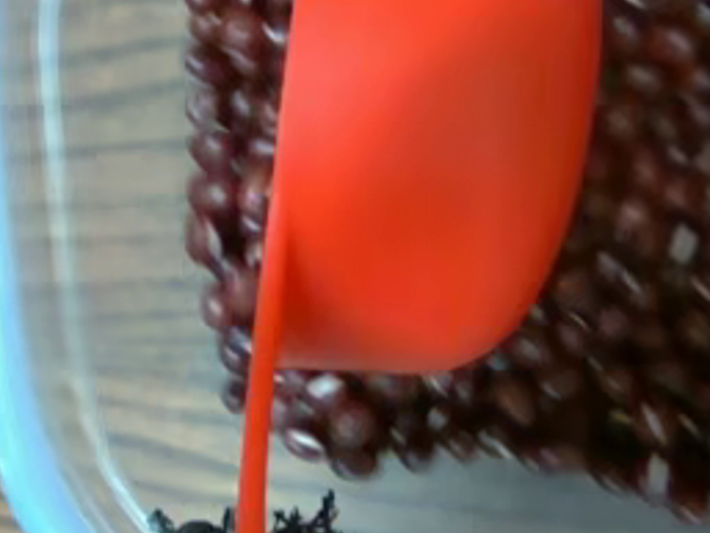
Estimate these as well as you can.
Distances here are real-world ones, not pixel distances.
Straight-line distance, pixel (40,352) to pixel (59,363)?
Somewhere around 0.2 inches.
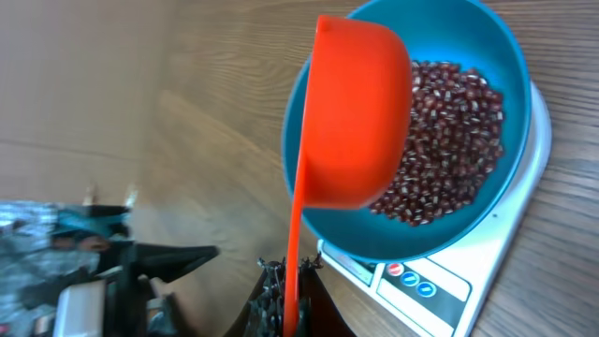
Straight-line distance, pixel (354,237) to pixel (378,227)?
Somewhere around 1.1 inches.
